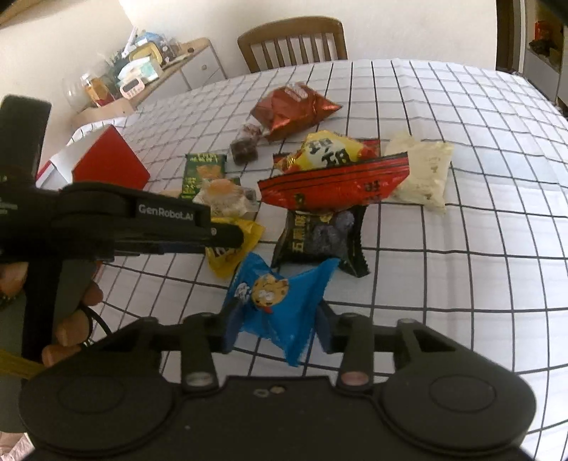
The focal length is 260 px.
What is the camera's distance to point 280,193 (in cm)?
18.9

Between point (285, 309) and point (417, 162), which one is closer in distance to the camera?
point (285, 309)

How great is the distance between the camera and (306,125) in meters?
0.30

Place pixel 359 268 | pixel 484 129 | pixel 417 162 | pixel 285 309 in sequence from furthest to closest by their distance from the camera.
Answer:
pixel 484 129 > pixel 417 162 > pixel 359 268 > pixel 285 309

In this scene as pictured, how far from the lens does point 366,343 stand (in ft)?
0.24

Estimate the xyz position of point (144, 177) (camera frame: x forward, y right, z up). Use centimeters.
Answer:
(35.3, -20.2, 9.7)

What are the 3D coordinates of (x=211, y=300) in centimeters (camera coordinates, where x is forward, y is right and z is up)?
(21.3, -5.6, -4.9)

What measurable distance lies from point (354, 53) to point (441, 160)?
3.228 ft

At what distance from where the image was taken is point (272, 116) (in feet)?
0.96

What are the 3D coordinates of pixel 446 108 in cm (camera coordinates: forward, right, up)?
(27.0, 22.6, 18.0)

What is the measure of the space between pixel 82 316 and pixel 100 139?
264mm

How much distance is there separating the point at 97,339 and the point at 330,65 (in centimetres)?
57.4

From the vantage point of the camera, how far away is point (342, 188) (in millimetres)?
179

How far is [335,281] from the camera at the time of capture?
0.19 meters

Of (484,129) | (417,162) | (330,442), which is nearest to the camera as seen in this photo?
(330,442)

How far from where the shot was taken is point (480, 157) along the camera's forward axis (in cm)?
21.2

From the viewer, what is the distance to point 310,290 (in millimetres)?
132

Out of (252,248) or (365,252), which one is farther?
(252,248)

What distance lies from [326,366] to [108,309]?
0.770 ft

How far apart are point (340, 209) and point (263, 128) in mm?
199

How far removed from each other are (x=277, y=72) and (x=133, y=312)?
0.49 meters

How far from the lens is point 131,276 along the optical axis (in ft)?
0.84

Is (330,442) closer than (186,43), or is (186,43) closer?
(330,442)
